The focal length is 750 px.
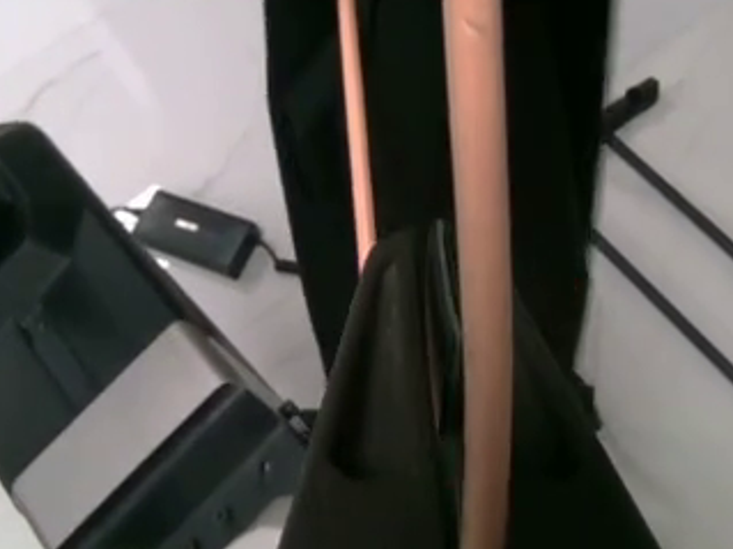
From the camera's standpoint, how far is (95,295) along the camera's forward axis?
0.455 metres

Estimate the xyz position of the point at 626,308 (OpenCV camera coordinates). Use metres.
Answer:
(0.395, 0.052, 1.132)

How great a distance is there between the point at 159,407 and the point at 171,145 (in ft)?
3.398

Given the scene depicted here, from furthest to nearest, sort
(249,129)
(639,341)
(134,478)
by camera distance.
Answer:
(249,129) → (639,341) → (134,478)

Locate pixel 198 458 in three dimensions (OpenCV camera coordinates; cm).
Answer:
(-9.4, 10.3, 41.6)

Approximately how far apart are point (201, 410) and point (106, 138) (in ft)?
3.687

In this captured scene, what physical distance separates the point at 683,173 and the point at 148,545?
1062mm

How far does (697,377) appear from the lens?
3.529 feet

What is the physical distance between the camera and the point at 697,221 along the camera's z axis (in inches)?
45.76

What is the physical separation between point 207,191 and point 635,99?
0.749m

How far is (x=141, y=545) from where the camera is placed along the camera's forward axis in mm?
421

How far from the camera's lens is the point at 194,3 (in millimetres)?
1497

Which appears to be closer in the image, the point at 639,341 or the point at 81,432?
the point at 81,432

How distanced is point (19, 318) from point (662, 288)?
3.118ft

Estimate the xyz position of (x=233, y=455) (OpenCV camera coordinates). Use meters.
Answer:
(-0.075, 0.102, 0.420)

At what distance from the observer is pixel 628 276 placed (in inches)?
45.14

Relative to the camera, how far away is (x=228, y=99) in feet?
4.566

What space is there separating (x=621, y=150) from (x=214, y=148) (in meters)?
0.709

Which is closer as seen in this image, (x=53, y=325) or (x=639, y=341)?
(x=53, y=325)

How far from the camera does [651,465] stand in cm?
104.1

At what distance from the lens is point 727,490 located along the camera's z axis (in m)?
1.012

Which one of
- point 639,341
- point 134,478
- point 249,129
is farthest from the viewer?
point 249,129
